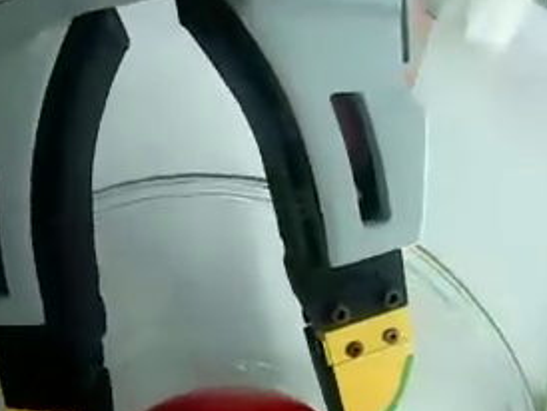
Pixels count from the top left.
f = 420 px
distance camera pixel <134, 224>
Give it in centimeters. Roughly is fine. The z-distance from the camera to pixel <134, 224> is 20 cm.
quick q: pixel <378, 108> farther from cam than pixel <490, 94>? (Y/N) N
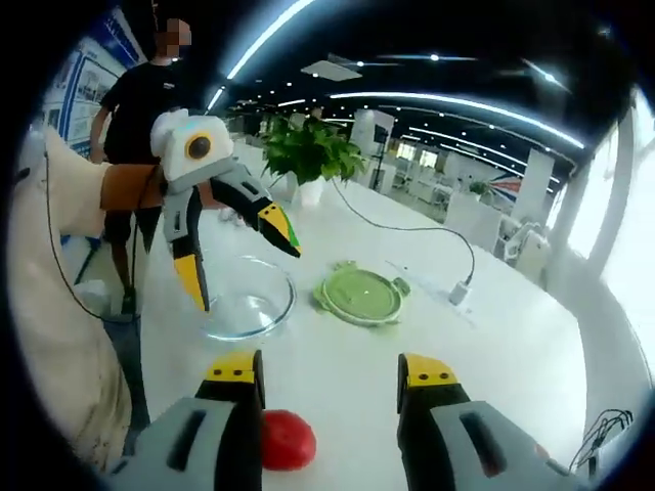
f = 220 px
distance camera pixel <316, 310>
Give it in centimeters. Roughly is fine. The z-distance from the camera to pixel <316, 310> is 36 cm.
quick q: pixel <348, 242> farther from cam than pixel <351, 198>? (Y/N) N
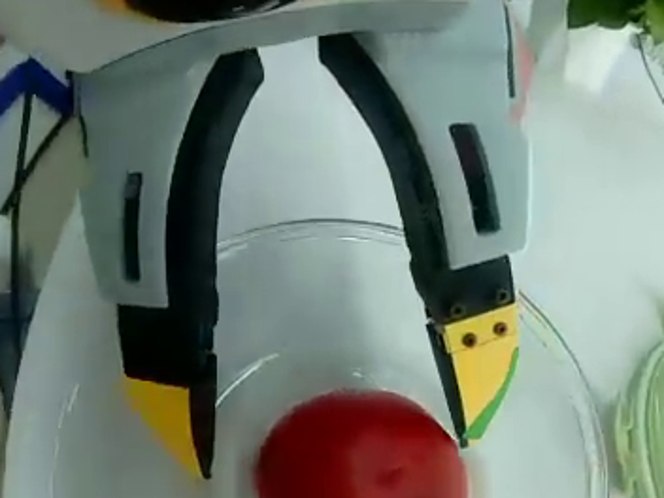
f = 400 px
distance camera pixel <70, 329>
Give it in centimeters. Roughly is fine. The z-distance from the camera to pixel <70, 329> is 18 cm.
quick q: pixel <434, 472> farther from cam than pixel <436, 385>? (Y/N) N
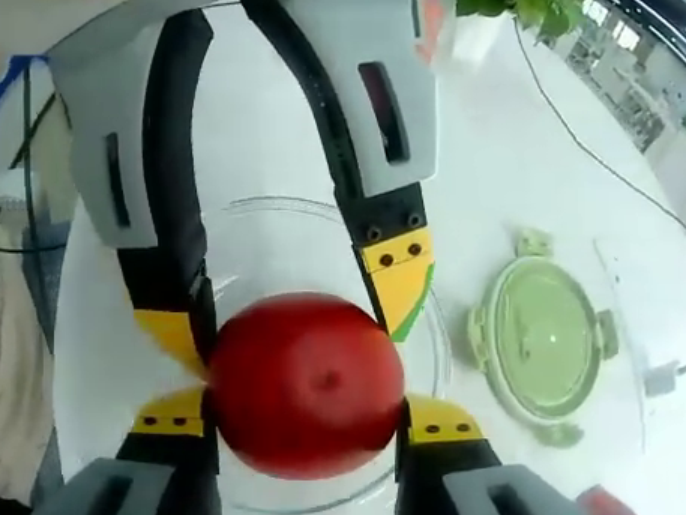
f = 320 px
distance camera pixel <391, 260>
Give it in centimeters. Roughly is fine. The z-distance from the camera to pixel <391, 260> is 10 cm.
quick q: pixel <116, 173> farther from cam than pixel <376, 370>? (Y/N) N
